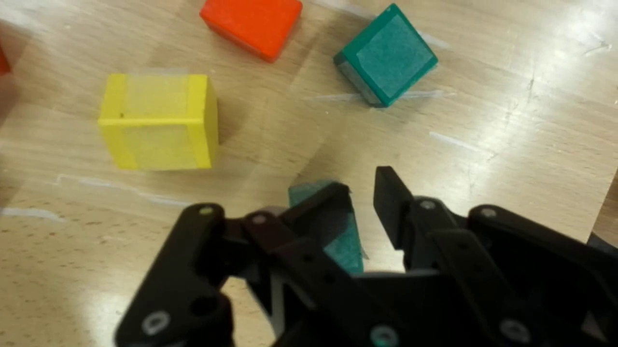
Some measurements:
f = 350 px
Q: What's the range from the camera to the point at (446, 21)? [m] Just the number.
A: 0.195
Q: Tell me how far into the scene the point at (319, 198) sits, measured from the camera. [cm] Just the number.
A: 13.6
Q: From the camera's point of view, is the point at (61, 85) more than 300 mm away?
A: No
